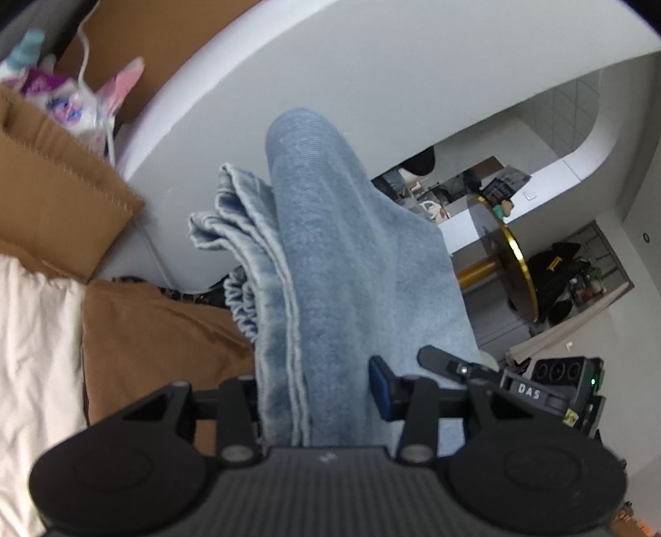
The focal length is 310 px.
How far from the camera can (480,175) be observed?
2.540 meters

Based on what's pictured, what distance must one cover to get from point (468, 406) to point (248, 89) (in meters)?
0.292

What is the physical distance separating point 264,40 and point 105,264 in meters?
0.332

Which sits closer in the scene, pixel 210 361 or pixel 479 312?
pixel 210 361

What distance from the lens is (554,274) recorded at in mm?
1875

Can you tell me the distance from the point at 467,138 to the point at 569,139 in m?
1.120

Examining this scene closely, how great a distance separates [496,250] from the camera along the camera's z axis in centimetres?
95.6

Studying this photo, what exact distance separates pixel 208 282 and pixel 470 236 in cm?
151.0

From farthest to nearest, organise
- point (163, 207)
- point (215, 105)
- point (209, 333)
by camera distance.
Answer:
1. point (209, 333)
2. point (163, 207)
3. point (215, 105)

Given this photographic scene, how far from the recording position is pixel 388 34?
0.721 feet

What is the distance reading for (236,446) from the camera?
6.2cm

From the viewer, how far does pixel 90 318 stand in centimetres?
24.5

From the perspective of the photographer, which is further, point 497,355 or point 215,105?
point 497,355

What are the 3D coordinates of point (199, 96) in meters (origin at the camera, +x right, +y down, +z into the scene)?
(-0.119, -0.181, 0.223)

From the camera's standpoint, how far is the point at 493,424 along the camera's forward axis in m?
0.065

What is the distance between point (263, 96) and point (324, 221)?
0.698 ft

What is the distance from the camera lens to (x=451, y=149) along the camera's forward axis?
270.4 cm

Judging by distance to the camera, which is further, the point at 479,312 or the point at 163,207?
the point at 479,312

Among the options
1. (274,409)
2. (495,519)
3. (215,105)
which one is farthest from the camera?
(215,105)

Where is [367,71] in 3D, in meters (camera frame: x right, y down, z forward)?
(0.040, -0.222, 0.248)

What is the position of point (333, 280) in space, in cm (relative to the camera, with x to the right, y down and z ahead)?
(0.2, -0.4, 11.0)

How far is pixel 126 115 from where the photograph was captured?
1.298ft

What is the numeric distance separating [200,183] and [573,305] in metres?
2.514
